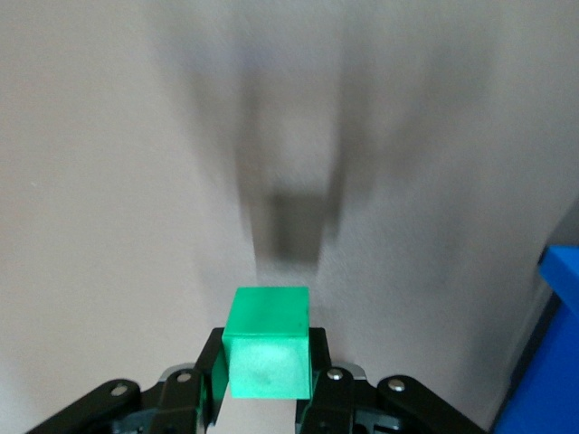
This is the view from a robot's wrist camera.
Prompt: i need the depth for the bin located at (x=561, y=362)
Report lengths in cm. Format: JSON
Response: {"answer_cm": 19.3}

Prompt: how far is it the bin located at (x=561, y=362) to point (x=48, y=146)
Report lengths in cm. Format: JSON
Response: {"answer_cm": 30.0}

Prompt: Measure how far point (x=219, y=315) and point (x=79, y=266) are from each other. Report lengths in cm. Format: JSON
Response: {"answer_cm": 9.3}

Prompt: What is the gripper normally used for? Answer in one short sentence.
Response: It is used for grasping and holding objects.

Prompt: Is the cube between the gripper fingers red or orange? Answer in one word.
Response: Green

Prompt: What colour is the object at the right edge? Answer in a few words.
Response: Bright blue

